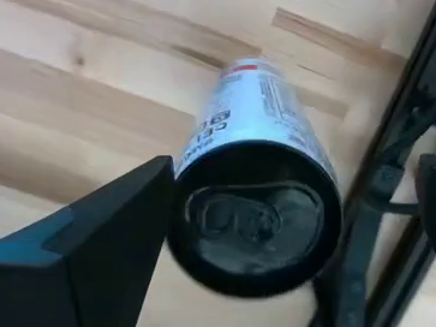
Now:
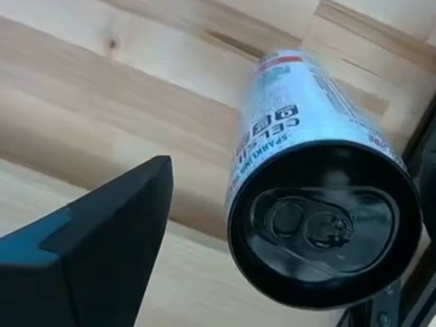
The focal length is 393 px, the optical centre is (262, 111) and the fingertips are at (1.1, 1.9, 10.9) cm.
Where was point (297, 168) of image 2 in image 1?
[222, 168]
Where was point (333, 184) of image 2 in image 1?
[258, 181]
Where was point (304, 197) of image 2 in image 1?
[232, 195]
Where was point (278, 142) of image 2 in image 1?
[205, 145]
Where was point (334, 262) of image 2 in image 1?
[265, 254]
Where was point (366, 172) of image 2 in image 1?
[288, 168]
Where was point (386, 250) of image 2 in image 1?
[314, 242]
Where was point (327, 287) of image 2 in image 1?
[261, 278]
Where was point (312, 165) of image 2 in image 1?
[237, 164]
